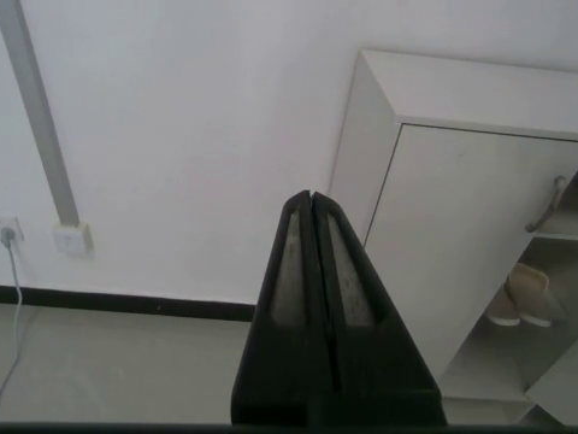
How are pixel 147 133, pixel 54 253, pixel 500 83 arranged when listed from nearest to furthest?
pixel 500 83 → pixel 147 133 → pixel 54 253

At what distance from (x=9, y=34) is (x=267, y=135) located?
1.631 feet

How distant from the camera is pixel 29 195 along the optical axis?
0.88 meters

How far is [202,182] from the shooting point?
34.77 inches

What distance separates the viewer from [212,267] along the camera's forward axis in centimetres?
104.0

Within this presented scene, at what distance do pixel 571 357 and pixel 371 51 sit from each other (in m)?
0.78

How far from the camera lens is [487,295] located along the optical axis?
71.2cm

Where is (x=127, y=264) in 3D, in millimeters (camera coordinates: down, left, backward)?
(125, 429, -1020)

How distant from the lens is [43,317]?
106.9cm

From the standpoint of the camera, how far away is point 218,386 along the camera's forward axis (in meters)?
1.01

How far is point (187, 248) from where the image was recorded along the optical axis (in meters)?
1.00

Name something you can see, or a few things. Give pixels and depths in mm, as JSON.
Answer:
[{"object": "handle", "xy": [550, 209], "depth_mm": 573}]

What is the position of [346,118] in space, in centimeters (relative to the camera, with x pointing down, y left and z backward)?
(-19.5, -11.2, -78.2)

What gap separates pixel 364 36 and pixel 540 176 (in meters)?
0.39

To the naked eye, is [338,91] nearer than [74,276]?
Yes

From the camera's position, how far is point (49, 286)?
1055 millimetres

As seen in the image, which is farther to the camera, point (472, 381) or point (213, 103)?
point (472, 381)

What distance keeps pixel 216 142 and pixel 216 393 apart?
0.64m
